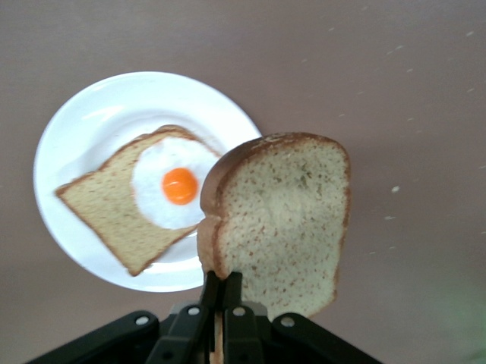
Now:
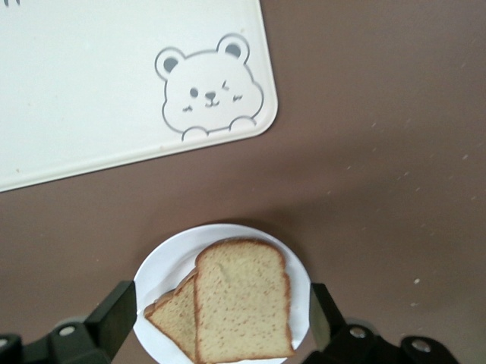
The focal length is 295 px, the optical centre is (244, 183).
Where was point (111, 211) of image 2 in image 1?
[16, 53]
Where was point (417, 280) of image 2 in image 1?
[396, 188]
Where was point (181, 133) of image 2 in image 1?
out of view
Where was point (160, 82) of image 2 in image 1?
out of view
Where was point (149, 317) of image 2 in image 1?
[61, 195]
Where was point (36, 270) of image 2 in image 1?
out of view
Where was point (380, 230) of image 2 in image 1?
[360, 120]
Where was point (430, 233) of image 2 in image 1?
[417, 129]
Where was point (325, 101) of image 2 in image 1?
out of view
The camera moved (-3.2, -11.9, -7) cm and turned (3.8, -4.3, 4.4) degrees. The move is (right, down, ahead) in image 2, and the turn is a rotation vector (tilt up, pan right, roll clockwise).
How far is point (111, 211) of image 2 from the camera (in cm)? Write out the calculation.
Match in image 1: (16, 53)
Lens distortion: small
Corrected for the turn = (16, 53) rotated by (-3.8, 4.3, -4.4) degrees = (47, 97)
Shift in y = 97 - 211 = -114 px
Pixels from centre = 97 - 183 = -86 px
Depth = (focal length * move down - pixels from centre * move ahead) / shift = (295 * (-11.9) - (-86) * (-7)) / (-114) = (-3510.5 - 602) / (-114) = -4112.5 / (-114) = 36.1 cm
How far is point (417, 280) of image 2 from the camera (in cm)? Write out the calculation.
Match in image 1: (396, 188)
Lens distortion: small
Corrected for the turn = (396, 188) rotated by (-3.8, 4.3, -4.4) degrees = (426, 195)
Shift in y = 195 - 280 = -85 px
Pixels from centre = 195 - 183 = 12 px
Depth = (focal length * move down - pixels from centre * move ahead) / shift = (295 * (-11.9) - 12 * (-7)) / (-85) = (-3510.5 - (-84)) / (-85) = -3426.5 / (-85) = 40.3 cm
